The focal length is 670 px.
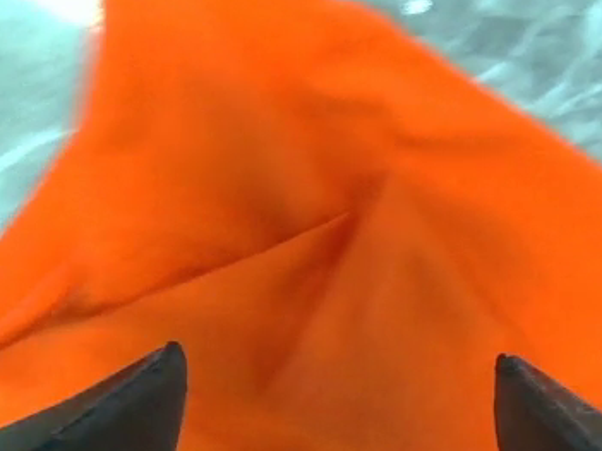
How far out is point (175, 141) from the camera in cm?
20.1

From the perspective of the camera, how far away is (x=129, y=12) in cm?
19.8

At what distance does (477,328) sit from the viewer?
9.15 inches

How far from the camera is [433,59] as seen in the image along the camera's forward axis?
0.22 metres

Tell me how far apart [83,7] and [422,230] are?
0.12 m

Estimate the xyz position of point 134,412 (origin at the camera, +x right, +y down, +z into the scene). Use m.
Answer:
(-0.029, 0.033, 0.119)

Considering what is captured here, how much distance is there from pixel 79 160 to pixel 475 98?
12.5cm

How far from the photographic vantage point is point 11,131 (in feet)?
0.66

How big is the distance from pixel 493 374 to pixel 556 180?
0.240 feet

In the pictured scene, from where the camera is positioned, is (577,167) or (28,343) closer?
(28,343)

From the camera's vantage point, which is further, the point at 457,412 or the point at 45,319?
the point at 457,412

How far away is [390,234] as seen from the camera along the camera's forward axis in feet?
0.72

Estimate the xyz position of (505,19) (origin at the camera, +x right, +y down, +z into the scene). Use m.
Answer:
(0.067, -0.067, 0.221)

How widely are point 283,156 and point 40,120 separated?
6.9 centimetres

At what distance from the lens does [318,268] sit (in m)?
0.22

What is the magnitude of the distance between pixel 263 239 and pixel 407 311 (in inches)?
2.17

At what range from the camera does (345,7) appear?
208 millimetres

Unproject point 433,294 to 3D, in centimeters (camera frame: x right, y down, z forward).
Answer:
(4.5, 2.3, 22.6)

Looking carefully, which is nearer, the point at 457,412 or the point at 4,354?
the point at 4,354

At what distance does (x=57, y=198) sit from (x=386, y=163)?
9.9 cm

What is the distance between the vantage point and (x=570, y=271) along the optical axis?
236mm
